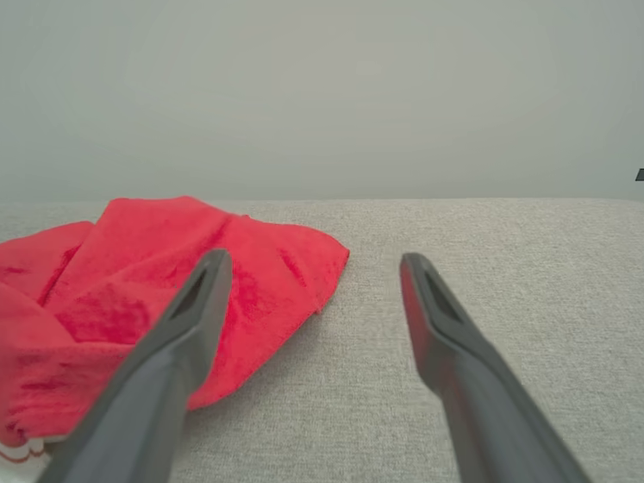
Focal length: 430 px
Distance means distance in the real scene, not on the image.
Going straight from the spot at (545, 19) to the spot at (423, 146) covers 21 centimetres.
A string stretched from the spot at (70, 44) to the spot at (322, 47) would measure 36 centimetres.
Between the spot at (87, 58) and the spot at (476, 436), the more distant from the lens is the spot at (87, 58).
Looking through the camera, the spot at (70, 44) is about 56 centimetres away.
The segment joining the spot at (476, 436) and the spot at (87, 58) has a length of 68 centimetres.
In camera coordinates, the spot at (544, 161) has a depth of 62 centimetres.
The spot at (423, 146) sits 62 centimetres from the camera.
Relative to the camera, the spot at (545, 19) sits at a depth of 52 centimetres.
